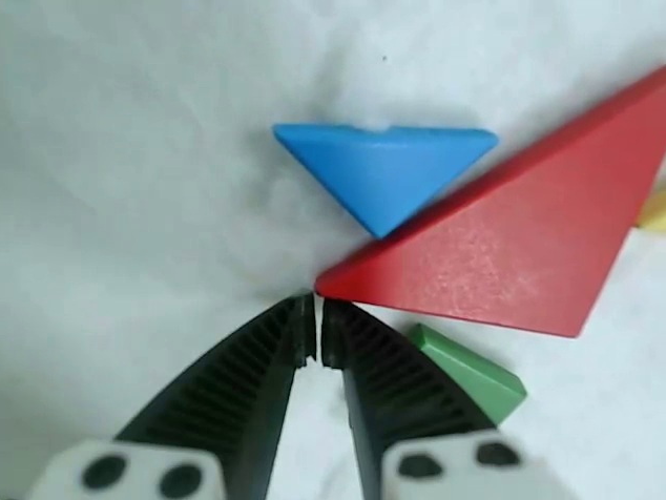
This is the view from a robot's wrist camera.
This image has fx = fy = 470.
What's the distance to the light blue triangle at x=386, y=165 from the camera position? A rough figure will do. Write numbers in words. Ten centimetres
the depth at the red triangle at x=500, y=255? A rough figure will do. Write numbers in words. Eleven centimetres
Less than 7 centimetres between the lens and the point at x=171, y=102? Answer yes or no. No
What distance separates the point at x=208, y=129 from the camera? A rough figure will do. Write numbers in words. Eleven centimetres
